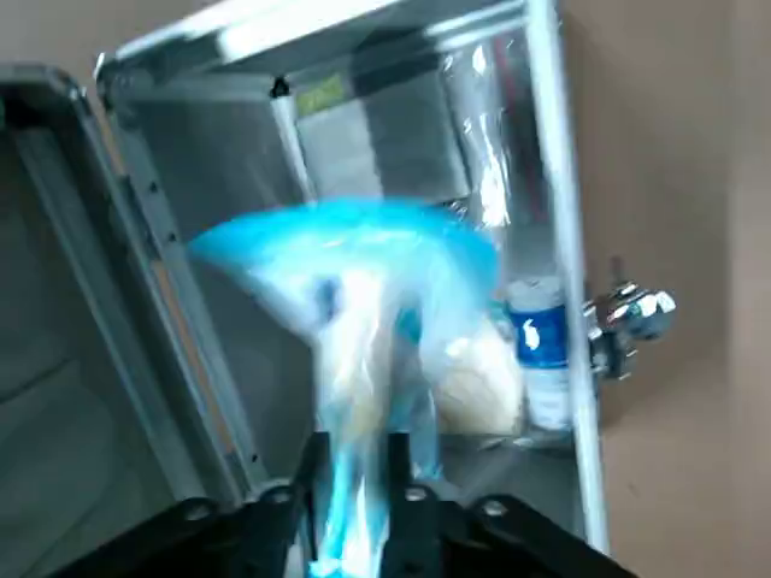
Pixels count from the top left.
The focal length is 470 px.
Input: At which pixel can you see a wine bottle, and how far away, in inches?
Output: No wine bottle in view.
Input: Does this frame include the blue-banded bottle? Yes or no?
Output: Yes.
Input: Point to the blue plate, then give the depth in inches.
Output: Blue plate not found.
